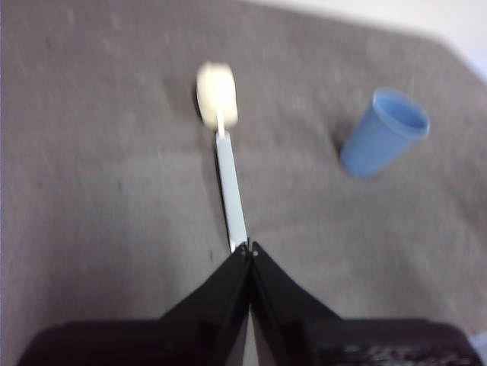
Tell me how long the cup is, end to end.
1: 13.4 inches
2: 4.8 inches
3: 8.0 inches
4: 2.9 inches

2: 4.8 inches

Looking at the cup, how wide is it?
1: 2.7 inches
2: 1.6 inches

1: 2.7 inches

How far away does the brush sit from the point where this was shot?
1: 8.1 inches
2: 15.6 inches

2: 15.6 inches

